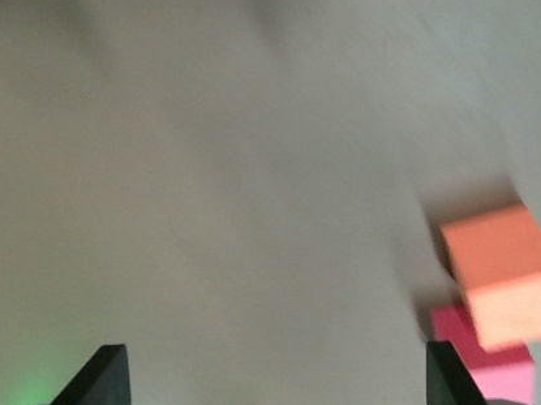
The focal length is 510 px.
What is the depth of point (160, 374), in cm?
43.6
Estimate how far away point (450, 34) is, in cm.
27.7
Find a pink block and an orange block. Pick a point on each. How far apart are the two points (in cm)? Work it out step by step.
Pink block: pixel (505, 374), depth: about 35.2 cm
Orange block: pixel (512, 279), depth: about 30.4 cm
Offset across the image: about 8.0 cm
Depth offset = 35.2 - 30.4 = 4.8 cm
Total distance = sqrt(offset across the image^2 + depth offset^2) = sqrt(8.0^2 + 4.8^2) = 9.3 cm
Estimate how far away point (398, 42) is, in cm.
27.8
